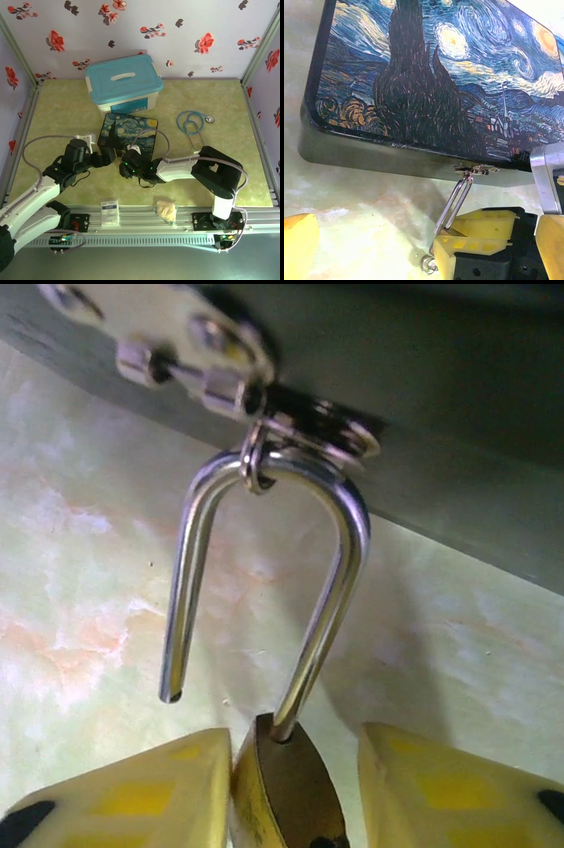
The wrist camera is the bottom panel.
Prompt: what is distance between the padlock located at (x=282, y=792) and point (x=428, y=596)
Response: ~48 millimeters

Prompt: What's nearer the camera in this picture, the padlock located at (x=282, y=792) or point (x=87, y=457)?
Response: The padlock located at (x=282, y=792)

Prompt: What's the camera's distance to point (x=491, y=662)?
Response: ~90 millimeters

